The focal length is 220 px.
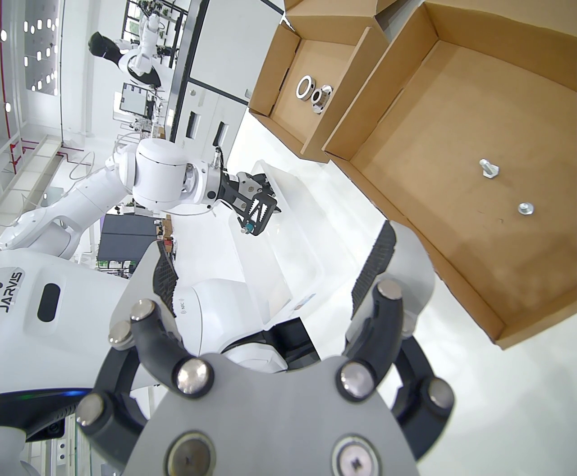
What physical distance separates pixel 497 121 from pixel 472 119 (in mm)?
27

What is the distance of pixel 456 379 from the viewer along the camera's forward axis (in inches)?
9.14

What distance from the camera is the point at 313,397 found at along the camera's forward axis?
53 mm

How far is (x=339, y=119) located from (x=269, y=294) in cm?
35.3

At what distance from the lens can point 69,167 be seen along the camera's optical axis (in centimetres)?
519.9

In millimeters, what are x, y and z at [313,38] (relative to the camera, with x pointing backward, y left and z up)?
(-481, -85, 454)

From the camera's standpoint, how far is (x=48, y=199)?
4.816 m

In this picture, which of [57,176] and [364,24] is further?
[57,176]

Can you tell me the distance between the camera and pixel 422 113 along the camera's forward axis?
0.285 meters

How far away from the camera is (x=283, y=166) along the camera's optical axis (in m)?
0.553

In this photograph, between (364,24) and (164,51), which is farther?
(164,51)

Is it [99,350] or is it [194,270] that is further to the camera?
[194,270]

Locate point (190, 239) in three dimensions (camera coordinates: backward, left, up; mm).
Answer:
(-3451, 1395, -131)

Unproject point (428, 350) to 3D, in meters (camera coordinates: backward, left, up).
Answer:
(-0.261, -0.193, -0.152)

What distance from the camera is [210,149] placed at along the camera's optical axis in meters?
1.048

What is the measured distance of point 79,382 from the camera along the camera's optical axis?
31.5 cm

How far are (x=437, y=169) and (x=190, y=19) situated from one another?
40.70 inches

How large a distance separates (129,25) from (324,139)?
6221mm

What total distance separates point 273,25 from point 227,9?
0.623 ft

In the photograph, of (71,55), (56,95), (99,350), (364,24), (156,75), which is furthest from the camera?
(56,95)

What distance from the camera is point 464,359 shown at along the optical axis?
22.9 centimetres

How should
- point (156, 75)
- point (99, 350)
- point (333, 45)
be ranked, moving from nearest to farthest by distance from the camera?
1. point (99, 350)
2. point (333, 45)
3. point (156, 75)

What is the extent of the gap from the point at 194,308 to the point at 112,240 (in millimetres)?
4185
